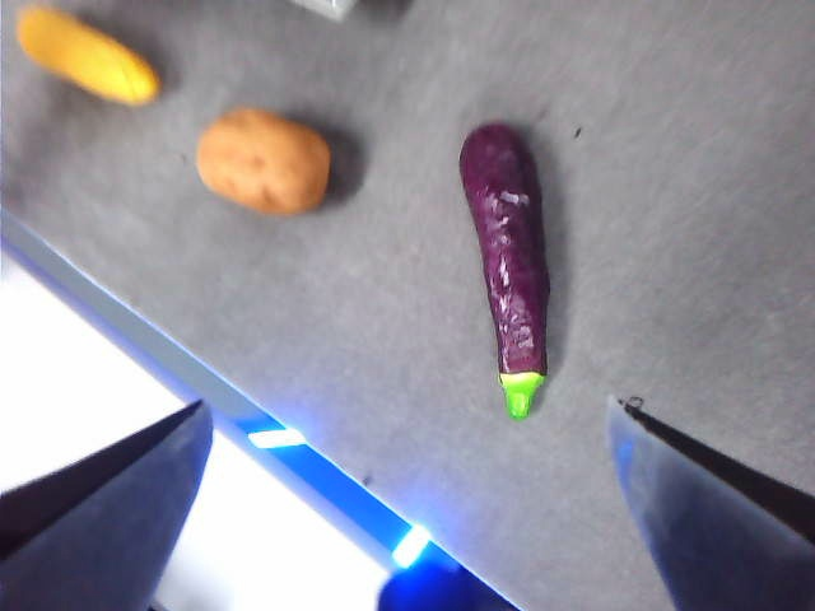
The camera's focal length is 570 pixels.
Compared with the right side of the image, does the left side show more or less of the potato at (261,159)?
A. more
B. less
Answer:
A.
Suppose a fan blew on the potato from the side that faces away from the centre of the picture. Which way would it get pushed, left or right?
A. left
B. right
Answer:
B.
